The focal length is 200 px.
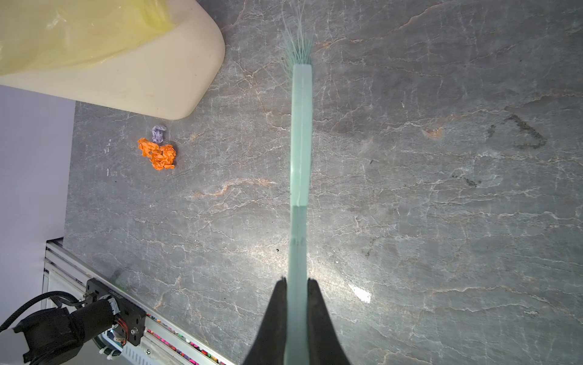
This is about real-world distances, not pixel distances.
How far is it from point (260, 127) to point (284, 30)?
5.60 inches

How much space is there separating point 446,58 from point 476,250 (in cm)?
21.1

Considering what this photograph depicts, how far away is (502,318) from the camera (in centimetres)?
22.4

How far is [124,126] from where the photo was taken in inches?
17.90

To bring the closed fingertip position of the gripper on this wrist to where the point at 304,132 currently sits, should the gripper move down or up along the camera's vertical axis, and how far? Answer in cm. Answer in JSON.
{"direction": "up", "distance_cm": 6.9}

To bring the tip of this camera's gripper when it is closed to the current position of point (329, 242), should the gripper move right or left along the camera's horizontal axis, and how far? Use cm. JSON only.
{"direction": "right", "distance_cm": 5.1}

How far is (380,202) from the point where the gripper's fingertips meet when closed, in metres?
0.207

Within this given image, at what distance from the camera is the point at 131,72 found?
0.838ft

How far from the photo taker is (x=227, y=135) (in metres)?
0.352

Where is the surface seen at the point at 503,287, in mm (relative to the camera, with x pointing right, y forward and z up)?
(228, 223, -114)

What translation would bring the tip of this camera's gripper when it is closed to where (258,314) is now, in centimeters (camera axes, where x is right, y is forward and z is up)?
(-5.9, 23.9, -16.1)

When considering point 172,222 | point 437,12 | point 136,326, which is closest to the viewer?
point 437,12

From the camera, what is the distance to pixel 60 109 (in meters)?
0.540

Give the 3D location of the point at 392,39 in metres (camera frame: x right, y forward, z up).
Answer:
(0.124, 0.261, 0.163)

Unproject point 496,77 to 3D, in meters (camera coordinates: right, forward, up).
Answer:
(0.221, 0.224, 0.101)

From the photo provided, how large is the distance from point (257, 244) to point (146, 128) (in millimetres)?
332

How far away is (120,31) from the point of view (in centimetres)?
21.5

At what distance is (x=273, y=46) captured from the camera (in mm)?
321

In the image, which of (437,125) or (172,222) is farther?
(172,222)

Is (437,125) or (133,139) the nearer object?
(437,125)

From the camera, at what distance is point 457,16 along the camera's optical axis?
0.237 m

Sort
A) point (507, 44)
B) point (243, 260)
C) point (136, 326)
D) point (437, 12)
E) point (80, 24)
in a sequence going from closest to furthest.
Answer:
1. point (80, 24)
2. point (507, 44)
3. point (437, 12)
4. point (243, 260)
5. point (136, 326)

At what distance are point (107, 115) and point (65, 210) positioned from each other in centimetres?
29.1

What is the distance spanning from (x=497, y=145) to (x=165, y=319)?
23.67 inches

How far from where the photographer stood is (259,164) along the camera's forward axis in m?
0.330

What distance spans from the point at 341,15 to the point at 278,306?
334 mm

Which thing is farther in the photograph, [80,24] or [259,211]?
[259,211]
